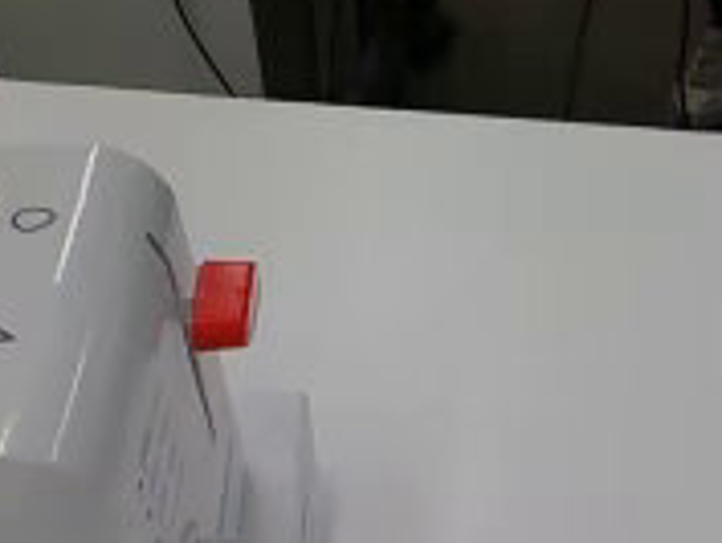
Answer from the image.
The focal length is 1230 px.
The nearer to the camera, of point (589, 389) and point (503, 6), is point (589, 389).
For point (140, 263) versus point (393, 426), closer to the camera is point (140, 263).
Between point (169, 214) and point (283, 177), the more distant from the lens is point (283, 177).
